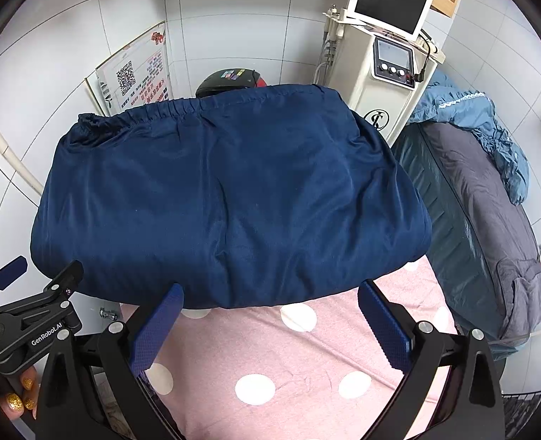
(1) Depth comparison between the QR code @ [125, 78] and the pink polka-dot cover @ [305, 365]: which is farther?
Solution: the QR code
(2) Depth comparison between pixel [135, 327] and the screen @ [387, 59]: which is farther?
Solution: the screen @ [387, 59]
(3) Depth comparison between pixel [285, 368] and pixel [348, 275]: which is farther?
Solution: pixel [285, 368]
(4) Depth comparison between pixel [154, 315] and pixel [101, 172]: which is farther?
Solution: pixel [101, 172]
